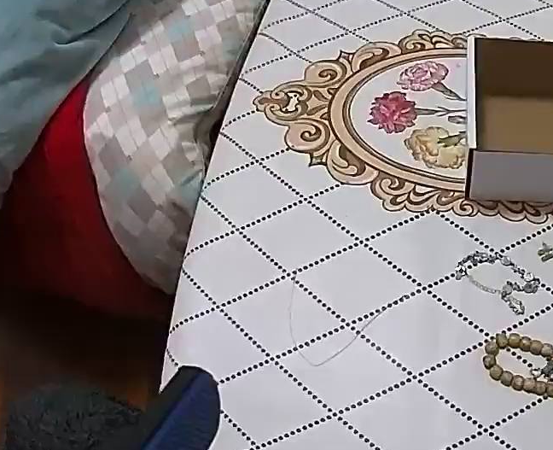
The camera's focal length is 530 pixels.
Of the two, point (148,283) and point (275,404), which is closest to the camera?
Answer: Of point (275,404) and point (148,283), the one nearer the lens is point (275,404).
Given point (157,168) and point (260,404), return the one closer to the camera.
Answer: The nearer to the camera, of point (157,168) and point (260,404), is point (260,404).
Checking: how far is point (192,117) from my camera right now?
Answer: From where the picture was taken, point (192,117) is about 52.7 centimeters away.
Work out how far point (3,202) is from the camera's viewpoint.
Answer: Looking through the camera, point (3,202) is about 56.8 centimeters away.
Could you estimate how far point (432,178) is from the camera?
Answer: The distance from the camera to point (432,178) comes out to 42.0 centimeters.
